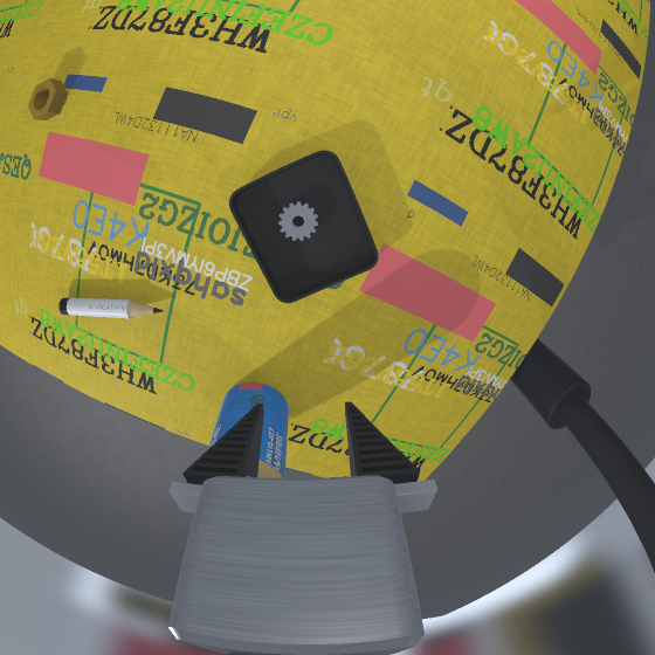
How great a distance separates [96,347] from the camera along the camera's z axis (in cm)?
29.6

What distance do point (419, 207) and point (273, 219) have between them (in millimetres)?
128

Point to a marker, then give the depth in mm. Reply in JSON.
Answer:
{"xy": [104, 308], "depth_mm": 258}

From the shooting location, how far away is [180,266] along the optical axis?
10.42 inches

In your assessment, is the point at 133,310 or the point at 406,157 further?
the point at 133,310

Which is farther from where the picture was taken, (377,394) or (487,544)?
(487,544)

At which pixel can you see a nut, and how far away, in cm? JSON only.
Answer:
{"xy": [54, 105], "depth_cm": 16.5}

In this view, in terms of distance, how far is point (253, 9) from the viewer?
164 millimetres

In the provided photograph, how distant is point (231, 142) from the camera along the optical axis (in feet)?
0.725

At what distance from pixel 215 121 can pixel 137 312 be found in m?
0.190

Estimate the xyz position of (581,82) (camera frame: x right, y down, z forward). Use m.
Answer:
(0.282, -0.272, 0.186)

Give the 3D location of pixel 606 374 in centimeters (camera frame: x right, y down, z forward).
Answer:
(149.0, 25.3, 119.3)

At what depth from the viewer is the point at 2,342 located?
282 millimetres

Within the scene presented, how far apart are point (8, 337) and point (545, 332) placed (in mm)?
1526

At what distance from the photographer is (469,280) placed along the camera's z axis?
28.7cm

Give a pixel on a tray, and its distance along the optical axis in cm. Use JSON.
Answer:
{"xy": [324, 247], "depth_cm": 26.4}

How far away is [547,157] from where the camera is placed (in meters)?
0.231

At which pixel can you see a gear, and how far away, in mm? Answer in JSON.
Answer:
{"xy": [292, 227], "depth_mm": 244}

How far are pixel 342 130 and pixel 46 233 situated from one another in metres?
0.323

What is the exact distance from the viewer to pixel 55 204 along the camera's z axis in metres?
0.221

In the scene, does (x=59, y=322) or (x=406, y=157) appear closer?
(x=406, y=157)
